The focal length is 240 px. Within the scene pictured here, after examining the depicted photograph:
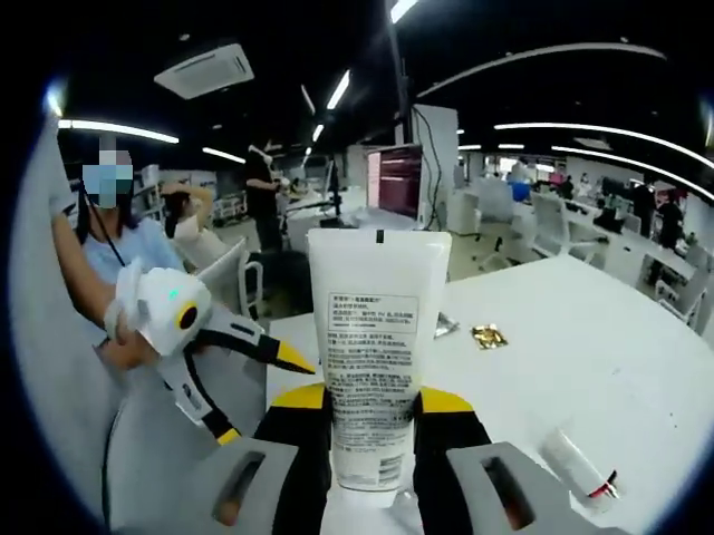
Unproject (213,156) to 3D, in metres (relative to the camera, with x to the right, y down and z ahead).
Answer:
(-3.386, -2.617, 3.708)

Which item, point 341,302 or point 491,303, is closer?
point 341,302

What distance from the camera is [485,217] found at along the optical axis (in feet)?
7.734

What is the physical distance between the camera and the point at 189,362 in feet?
0.509

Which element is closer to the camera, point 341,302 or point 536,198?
point 341,302

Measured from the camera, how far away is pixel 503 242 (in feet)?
7.573

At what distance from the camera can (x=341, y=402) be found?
9.1 centimetres

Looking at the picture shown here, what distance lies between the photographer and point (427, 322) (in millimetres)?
87

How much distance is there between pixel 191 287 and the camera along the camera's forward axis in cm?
13.9

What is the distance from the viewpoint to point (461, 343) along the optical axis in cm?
40.2

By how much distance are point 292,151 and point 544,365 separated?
195.52 inches

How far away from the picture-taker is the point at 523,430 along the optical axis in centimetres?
22.0

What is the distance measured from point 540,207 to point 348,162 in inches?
150.98

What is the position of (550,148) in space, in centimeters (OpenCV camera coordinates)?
(401.3, -292.6, 355.7)

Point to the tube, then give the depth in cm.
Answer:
(376, 334), 8.6 cm

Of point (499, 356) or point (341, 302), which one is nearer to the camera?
point (341, 302)

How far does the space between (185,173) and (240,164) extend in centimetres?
124.8

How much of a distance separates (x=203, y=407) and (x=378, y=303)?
7.49 inches
